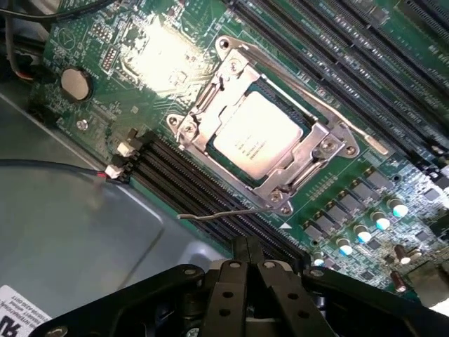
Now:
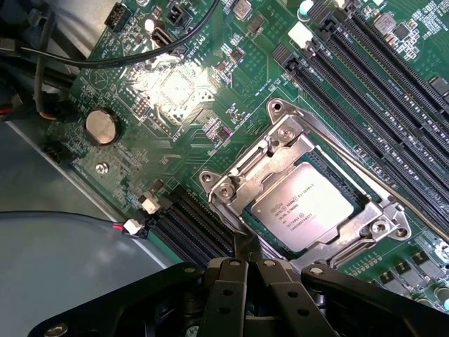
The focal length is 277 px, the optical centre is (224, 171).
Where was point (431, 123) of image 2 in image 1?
[363, 41]
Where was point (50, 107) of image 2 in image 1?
[26, 69]
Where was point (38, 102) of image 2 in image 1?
[13, 62]
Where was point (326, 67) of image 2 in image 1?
[263, 0]
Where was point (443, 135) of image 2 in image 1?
[374, 51]
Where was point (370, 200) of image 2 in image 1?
[316, 121]
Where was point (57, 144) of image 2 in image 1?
[40, 107]
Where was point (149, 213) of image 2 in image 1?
[124, 156]
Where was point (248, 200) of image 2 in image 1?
[210, 135]
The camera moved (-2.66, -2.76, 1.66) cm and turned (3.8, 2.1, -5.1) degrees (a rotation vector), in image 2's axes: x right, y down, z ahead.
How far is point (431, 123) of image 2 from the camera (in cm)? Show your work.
Same point in image 1: (363, 41)
Lens distortion: small
Without the rotation = (363, 41) rotated by (-3.8, -2.1, 5.1) degrees = (357, 77)
Shift in x = 357 − 431 = -74 px
Pixels from centre = 357 − 224 = 133 px
Depth = (focal length × move right − pixels from centre × move ahead) ÷ shift = (277 × (-2.66) − 133 × 1.66) ÷ (-74) = (-736.82 − 220.78) ÷ (-74) = -957.6 ÷ (-74) = 12.9 cm
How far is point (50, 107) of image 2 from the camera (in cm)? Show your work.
Same point in image 1: (26, 69)
Lens distortion: small
Without the rotation = (26, 69) rotated by (-3.8, -2.1, 5.1) degrees = (25, 69)
Shift in y = 69 − 107 = -38 px
Pixels from centre = 69 − 171 = -102 px
Depth = (focal length × move down − pixels from centre × move ahead) ÷ shift = (277 × (-2.76) − (-102) × 1.66) ÷ (-38) = (-764.52 − (-169.32)) ÷ (-38) = -595.2 ÷ (-38) = 15.7 cm
